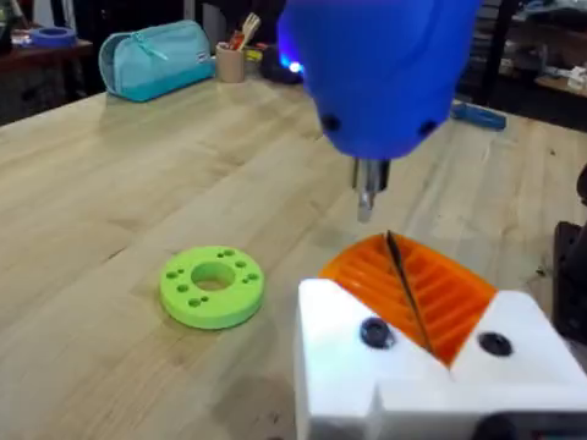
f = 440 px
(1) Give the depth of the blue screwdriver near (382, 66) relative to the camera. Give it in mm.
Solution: ~102 mm.
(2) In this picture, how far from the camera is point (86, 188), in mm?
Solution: ~489 mm.
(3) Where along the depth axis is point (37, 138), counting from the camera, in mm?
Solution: ~564 mm.
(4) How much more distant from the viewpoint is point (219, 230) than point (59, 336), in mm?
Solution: ~126 mm.
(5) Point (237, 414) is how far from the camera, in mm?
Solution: ~297 mm.
